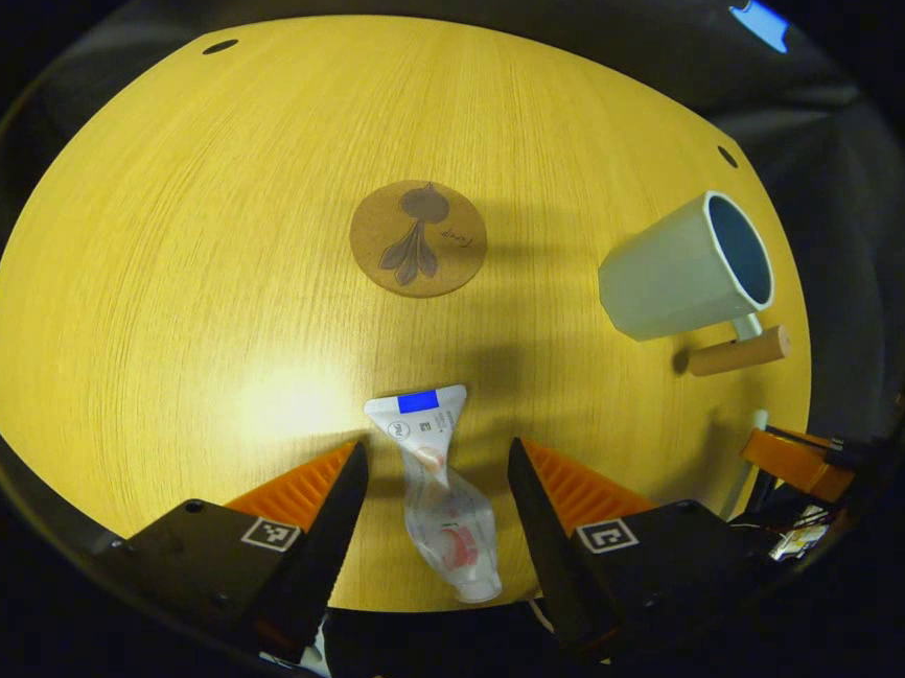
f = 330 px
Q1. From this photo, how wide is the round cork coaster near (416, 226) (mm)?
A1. I'd say 74 mm.

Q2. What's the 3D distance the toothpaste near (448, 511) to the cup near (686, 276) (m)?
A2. Straight line: 0.155 m.

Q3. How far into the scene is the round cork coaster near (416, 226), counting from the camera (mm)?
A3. It's about 174 mm away.

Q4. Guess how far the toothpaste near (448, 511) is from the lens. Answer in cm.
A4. That's 11.7 cm.

